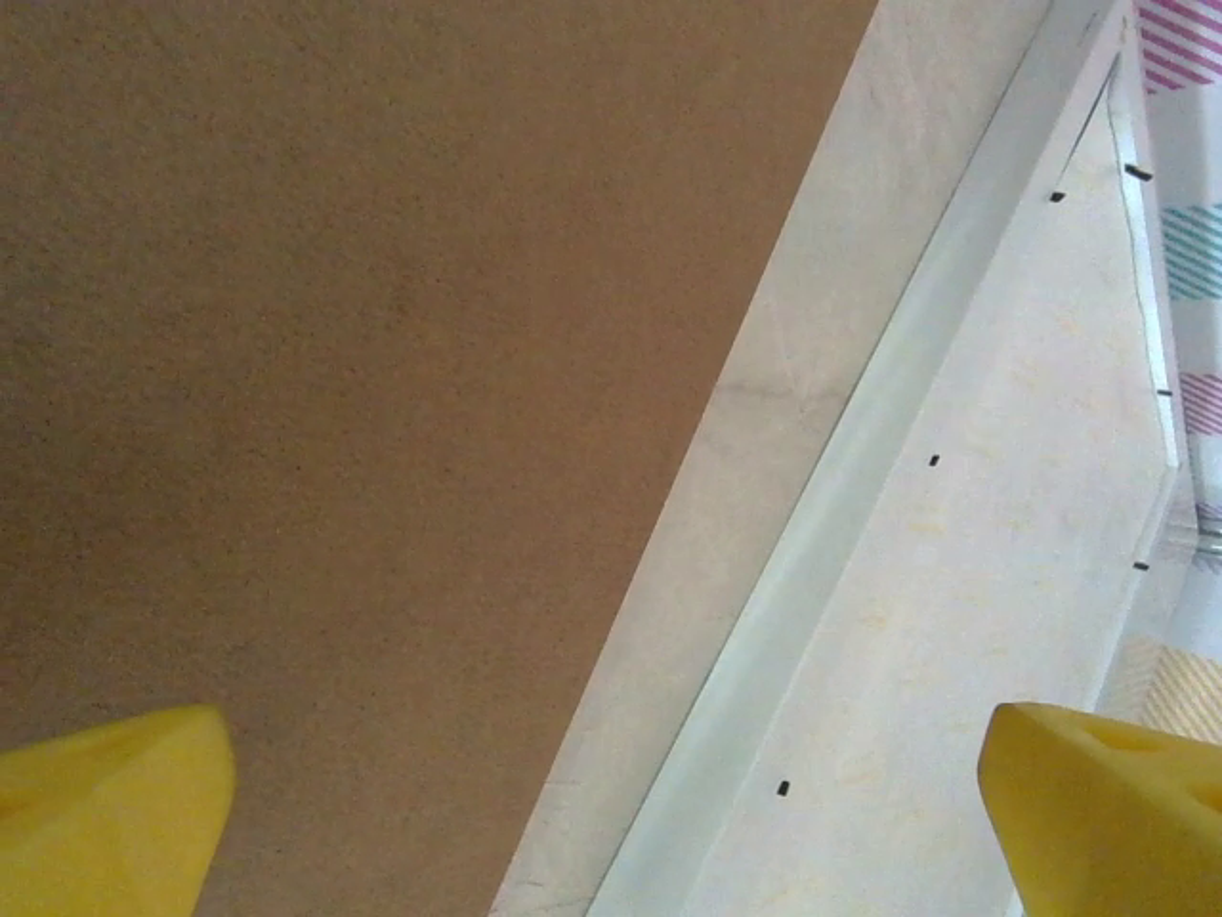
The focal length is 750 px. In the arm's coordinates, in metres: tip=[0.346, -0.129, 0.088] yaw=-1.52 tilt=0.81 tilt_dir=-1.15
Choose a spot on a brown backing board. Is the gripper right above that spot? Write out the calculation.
Brown backing board: at (384, 383)
Where the gripper would land: (356, 604)
Gap right in the image ≈ 0.008 m
Gap up in the image ≈ 0.040 m
Image right, in the arm's axes = (cos(yaw), sin(yaw)) = (cos(-1.52), sin(-1.52)) = (0.051, -0.999)
Image up, in the arm's axes = (-sin(yaw), cos(yaw)) = (0.999, 0.051)
Move = gap right * image right + gap up * image up = 0.008 * (0.051, -0.999) + 0.040 * (0.999, 0.051) = (0.040, -0.006) m
New position = tip + move = (0.346, -0.129) + (0.040, -0.006) = (0.386, -0.135) m
Distance to move = sqrt(0.040^2 + (-0.006)^2) = 0.040 m
Lined up (within 0.02 m)? 0.040 >= 0.02, so no
